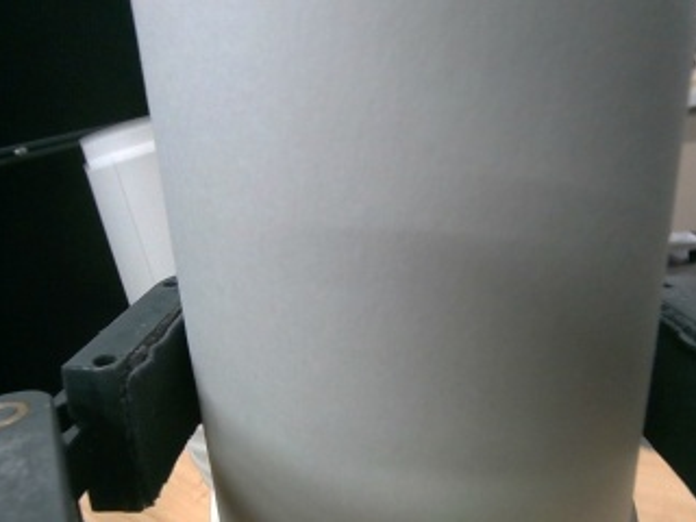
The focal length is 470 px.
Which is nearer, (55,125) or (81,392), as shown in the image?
(81,392)

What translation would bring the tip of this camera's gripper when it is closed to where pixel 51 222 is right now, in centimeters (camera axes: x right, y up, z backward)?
(-79.3, 10.7, -116.0)

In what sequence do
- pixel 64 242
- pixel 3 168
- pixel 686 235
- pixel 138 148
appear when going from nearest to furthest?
pixel 138 148
pixel 3 168
pixel 64 242
pixel 686 235

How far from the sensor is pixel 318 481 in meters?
0.063

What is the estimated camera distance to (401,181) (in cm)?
5.0

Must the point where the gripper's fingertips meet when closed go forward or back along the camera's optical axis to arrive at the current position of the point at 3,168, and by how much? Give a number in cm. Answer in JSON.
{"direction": "forward", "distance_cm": 107.4}

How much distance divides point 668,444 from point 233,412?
70mm

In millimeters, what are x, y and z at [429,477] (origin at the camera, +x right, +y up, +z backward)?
(11, -28, -60)

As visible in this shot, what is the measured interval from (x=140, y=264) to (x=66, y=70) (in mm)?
1321

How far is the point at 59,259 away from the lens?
1292mm

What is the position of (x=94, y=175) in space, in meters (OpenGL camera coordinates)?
(-0.109, 0.037, -0.209)

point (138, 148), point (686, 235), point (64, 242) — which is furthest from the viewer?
point (686, 235)

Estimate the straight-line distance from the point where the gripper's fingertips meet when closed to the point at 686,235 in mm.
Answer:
2028

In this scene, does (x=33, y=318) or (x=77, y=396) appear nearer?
(x=77, y=396)

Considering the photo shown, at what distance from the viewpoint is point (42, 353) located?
1277mm

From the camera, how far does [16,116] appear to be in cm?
119.6

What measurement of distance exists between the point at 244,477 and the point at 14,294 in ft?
4.639

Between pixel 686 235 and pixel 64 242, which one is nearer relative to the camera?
pixel 64 242

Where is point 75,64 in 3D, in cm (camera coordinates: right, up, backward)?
(-71.6, 51.9, -126.8)

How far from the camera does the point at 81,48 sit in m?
1.272

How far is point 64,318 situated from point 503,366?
148.7 cm

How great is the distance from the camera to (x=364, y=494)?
0.062m

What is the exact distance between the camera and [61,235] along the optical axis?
129.4 cm

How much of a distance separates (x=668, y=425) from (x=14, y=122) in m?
1.465

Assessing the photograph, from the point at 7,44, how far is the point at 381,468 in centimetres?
147.1

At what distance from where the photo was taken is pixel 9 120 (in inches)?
46.74

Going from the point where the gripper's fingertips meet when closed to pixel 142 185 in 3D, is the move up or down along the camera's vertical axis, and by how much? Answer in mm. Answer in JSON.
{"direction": "up", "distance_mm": 39}
